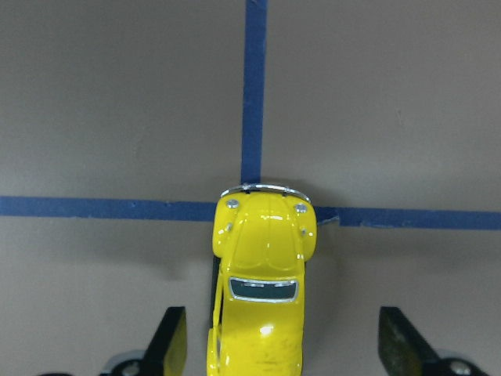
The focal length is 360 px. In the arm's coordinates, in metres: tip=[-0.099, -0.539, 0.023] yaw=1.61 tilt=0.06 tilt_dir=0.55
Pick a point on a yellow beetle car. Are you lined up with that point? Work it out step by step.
Yellow beetle car: at (264, 222)
Where the gripper would land: (280, 319)
Error right in the image ≈ -0.007 m
Error up in the image ≈ 0.044 m
Image right, in the arm's axes = (cos(yaw), sin(yaw)) = (cos(1.61), sin(1.61)) = (-0.039, 0.999)
Image up, in the arm's axes = (-sin(yaw), cos(yaw)) = (-0.999, -0.039)
Move = error right × image right + error up × image up = -0.007 × (-0.039, 0.999) + 0.044 × (-0.999, -0.039) = (-0.044, -0.009) m
Goal = tip + move = (-0.099, -0.539) + (-0.044, -0.009) = (-0.143, -0.548) m
Distance to move = √((-0.044)² + (-0.009)²) = 0.045 m
Lined up (within 0.02 m)? 0.045 ≥ 0.02, so no
